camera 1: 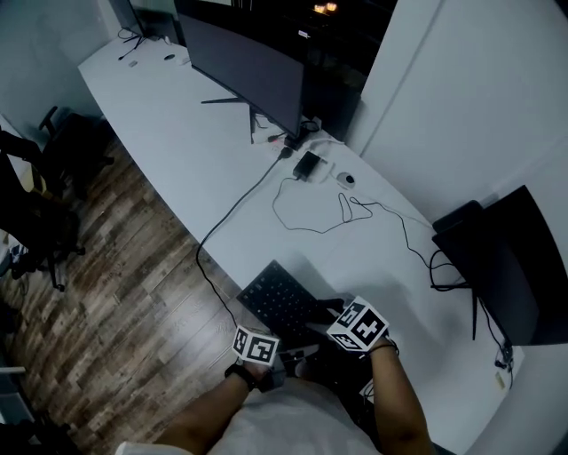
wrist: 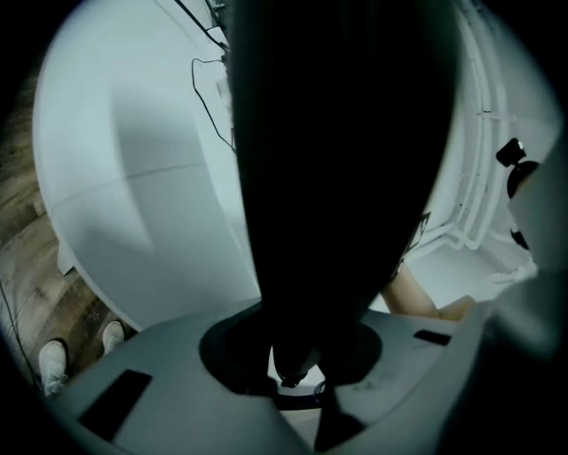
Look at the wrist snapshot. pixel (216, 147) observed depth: 232 millimetres.
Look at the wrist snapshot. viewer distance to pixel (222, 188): 230 millimetres.
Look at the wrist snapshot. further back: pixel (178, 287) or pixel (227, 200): Pixel (227, 200).
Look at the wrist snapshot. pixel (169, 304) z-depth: 84 millimetres.
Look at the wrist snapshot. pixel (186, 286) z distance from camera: 106 millimetres.
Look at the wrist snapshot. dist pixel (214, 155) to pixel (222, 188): 69 millimetres.
